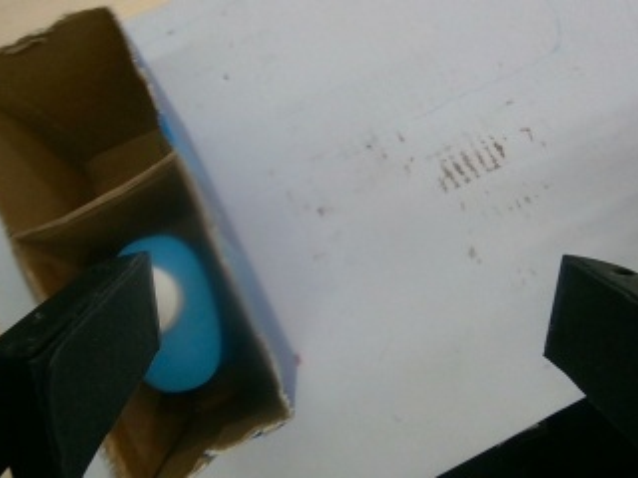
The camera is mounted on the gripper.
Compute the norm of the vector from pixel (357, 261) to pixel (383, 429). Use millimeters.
149 millimeters
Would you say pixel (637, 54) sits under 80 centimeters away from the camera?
yes
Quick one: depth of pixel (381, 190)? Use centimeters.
40.3 centimeters
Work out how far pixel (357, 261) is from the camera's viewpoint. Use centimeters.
39.5 centimeters
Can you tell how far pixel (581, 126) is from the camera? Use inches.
16.7 inches
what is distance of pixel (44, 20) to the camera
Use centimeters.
41.2 centimeters
